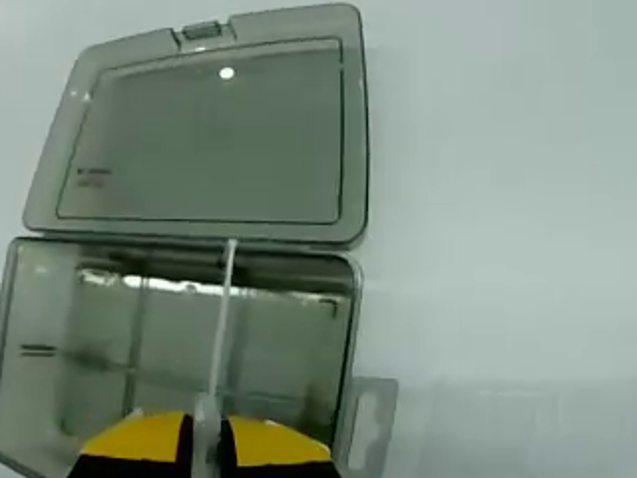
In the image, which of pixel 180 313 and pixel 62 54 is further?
pixel 62 54

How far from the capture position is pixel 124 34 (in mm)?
242

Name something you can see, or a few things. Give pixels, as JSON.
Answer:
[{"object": "clear divider", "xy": [225, 339]}]

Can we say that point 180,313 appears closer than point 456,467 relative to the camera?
No

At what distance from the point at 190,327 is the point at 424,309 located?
107 mm

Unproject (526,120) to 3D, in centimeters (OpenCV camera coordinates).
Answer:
(10.7, -5.5, 18.6)

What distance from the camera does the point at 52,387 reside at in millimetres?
187

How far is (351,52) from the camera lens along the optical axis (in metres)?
0.175

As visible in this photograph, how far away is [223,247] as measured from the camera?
15.4 cm

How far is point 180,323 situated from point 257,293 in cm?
4.1

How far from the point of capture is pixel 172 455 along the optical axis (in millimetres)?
81

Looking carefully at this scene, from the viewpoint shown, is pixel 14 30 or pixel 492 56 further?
pixel 14 30

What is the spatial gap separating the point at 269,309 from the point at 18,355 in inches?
5.05

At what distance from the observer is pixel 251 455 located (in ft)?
0.285

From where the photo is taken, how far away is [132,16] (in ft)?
0.799

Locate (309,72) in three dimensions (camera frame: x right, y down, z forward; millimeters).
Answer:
(-1, -76, 183)

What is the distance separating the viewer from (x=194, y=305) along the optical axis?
0.625 ft

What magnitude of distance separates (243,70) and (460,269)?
0.136 metres
